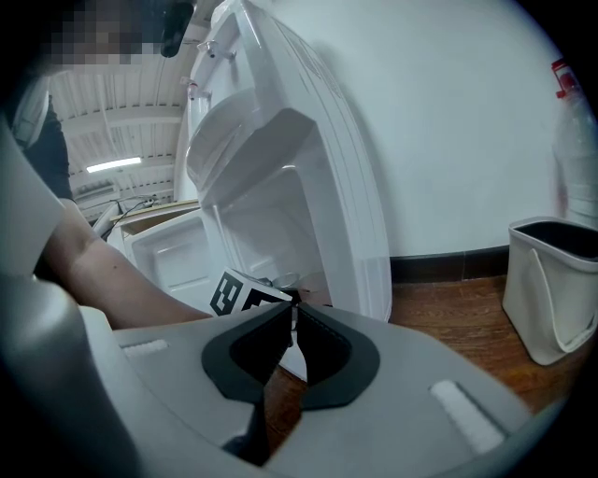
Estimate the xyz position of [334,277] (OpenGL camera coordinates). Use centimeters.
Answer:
(4.2, -4.9, -15.1)

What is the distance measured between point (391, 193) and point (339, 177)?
37.9 cm

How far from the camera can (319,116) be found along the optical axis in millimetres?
125

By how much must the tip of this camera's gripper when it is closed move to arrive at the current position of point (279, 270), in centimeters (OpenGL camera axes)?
(-4.1, -5.1, -28.8)

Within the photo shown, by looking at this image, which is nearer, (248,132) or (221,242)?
(248,132)

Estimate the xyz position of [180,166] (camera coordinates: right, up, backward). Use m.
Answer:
(-2.561, 1.487, -2.430)

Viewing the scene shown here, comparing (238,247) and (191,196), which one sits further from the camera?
(191,196)

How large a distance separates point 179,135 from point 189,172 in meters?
3.42

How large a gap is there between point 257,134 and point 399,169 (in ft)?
1.44

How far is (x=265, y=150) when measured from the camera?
0.474 feet

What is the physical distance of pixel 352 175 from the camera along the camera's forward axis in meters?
0.17

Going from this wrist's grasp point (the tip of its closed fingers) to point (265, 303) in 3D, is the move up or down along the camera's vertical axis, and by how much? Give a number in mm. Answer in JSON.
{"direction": "down", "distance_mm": 28}

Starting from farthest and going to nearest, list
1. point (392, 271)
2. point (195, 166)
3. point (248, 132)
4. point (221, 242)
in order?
point (392, 271) > point (221, 242) > point (195, 166) > point (248, 132)

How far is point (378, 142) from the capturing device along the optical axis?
0.37m

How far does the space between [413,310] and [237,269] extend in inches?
19.73

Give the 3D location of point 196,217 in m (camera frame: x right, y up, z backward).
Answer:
(-0.245, 0.041, -0.303)

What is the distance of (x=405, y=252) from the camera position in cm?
42.0

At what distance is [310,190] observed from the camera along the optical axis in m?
0.14

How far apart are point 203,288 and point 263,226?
0.794ft

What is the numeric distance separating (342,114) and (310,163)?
0.17 metres

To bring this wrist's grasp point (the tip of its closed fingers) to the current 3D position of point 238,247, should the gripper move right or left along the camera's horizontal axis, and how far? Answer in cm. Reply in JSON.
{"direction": "left", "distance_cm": 13.0}

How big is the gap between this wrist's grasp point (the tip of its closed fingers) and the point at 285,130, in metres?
0.15

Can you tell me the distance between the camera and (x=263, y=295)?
0.15 m

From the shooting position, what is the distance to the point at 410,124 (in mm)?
289

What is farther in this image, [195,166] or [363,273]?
[195,166]

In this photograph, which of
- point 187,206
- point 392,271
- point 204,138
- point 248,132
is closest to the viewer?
point 248,132

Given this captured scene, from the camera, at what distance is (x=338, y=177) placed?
129mm
